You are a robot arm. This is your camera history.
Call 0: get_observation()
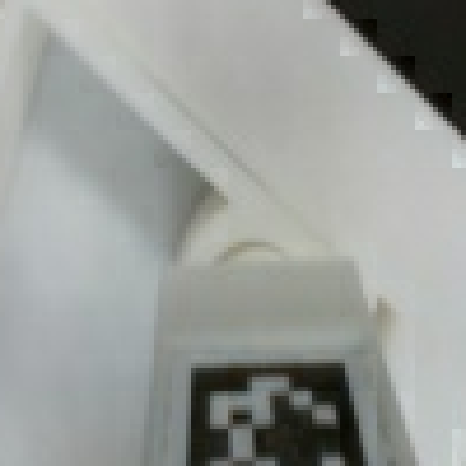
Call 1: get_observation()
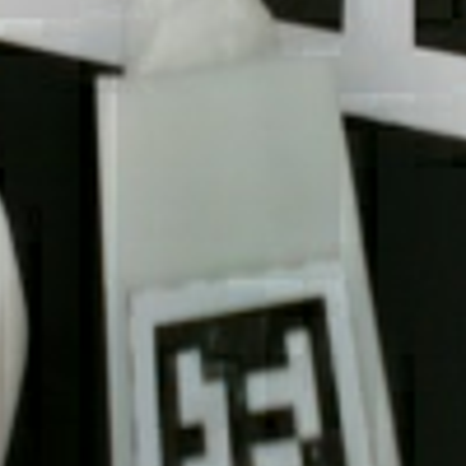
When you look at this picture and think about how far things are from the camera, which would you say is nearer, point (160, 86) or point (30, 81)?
point (160, 86)
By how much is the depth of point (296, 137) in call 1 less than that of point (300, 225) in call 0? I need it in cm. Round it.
3 cm
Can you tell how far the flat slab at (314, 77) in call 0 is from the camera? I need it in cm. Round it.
12 cm
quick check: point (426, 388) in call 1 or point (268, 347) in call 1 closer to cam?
point (268, 347) in call 1
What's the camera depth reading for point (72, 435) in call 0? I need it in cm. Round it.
16 cm
